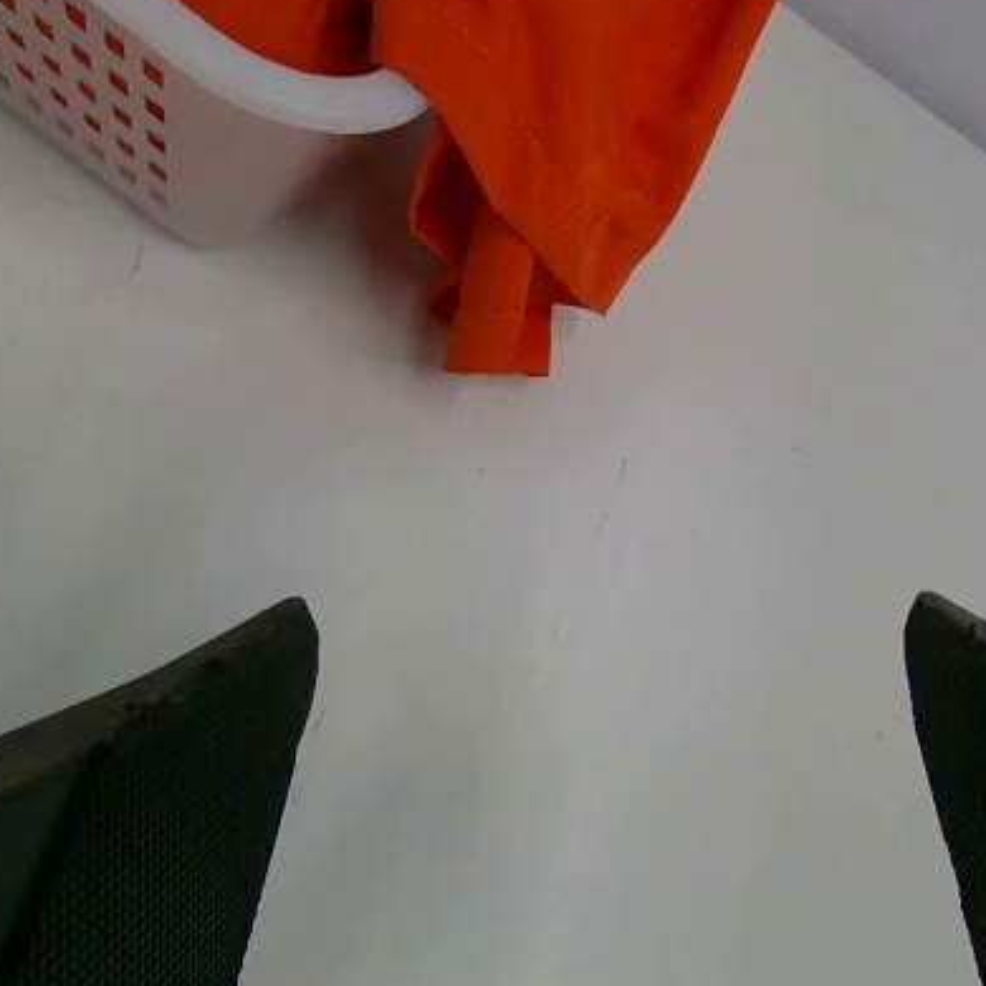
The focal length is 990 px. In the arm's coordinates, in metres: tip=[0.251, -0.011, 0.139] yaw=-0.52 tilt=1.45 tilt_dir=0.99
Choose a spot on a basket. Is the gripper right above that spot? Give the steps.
Basket: at (104, 97)
Where the gripper would land: (363, 807)
Gap right in the picture ≈ -0.101 m
Gap up in the picture ≈ 0.145 m
Picture right, in the arm's axes = (cos(yaw), sin(yaw)) = (cos(-0.52), sin(-0.52)) = (0.868, -0.497)
Picture up, in the arm's axes = (-sin(yaw), cos(yaw)) = (0.497, 0.868)
Move = gap right × picture right + gap up × picture up = -0.101 × (0.868, -0.497) + 0.145 × (0.497, 0.868) = (-0.016, 0.176) m
Target = tip + move = (0.251, -0.011) + (-0.016, 0.176) = (0.235, 0.165) m
Distance to move = √((-0.016)² + 0.176²) = 0.177 m
Lined up (within 0.02 m)? 0.177 ≥ 0.02, so no
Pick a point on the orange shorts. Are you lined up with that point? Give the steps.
Orange shorts: at (557, 61)
Where the gripper would land: (363, 807)
Gap right in the picture ≈ -0.005 m (measured in the arm's xy plane; from this camera angle, the point appears right of the landing spot)
Gap up in the picture ≈ 0.157 m
Picture right, in the arm's axes = (cos(yaw), sin(yaw)) = (cos(-0.52), sin(-0.52)) = (0.868, -0.497)
Picture up, in the arm's axes = (-sin(yaw), cos(yaw)) = (0.497, 0.868)
Move = gap right × picture right + gap up × picture up = -0.005 × (0.868, -0.497) + 0.157 × (0.497, 0.868) = (0.074, 0.139) m
Target = tip + move = (0.251, -0.011) + (0.074, 0.139) = (0.325, 0.128) m
Distance to move = √(0.074² + 0.139²) = 0.157 m
Lined up (within 0.02 m)? 0.157 ≥ 0.02, so no
